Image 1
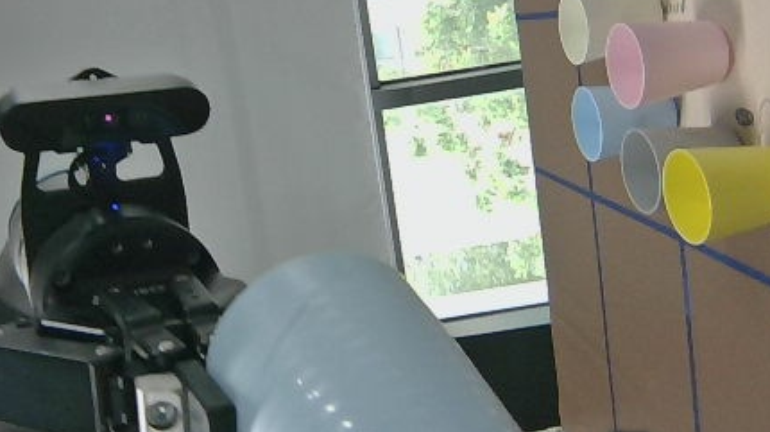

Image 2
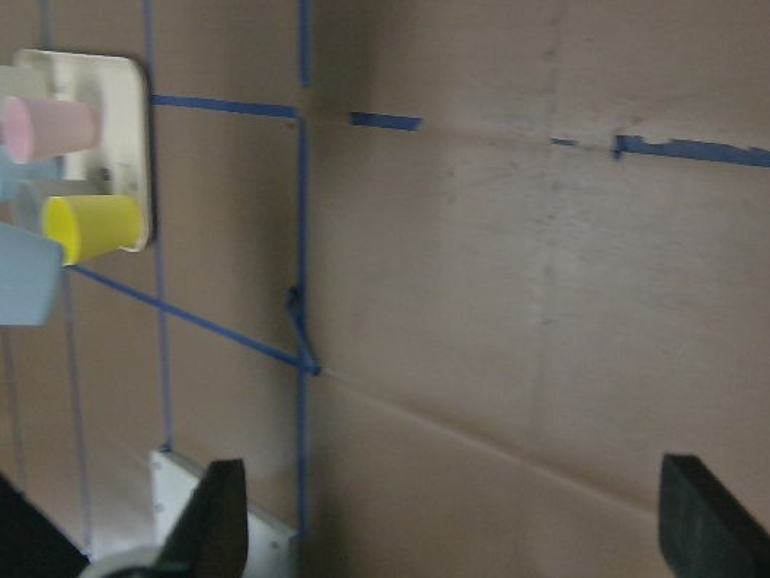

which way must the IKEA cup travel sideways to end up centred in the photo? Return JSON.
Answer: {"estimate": "right"}
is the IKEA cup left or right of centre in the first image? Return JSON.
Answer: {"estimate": "right"}
